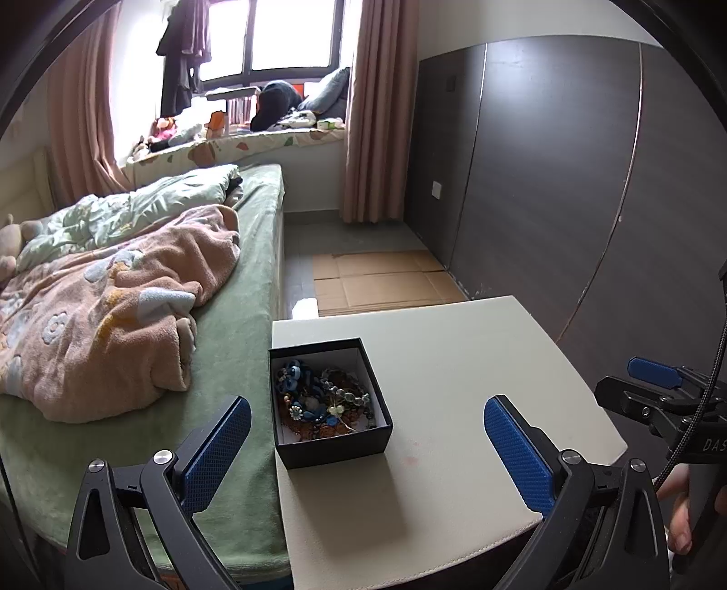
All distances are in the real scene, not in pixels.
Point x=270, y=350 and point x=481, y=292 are 106.5 cm apart.
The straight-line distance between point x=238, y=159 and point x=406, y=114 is 105.3 cm.
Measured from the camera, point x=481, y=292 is 115.0 cm away.
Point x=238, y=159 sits 139.7 cm from the camera.
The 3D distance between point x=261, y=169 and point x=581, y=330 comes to 158.3 cm.
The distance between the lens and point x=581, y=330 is 64.5 cm.
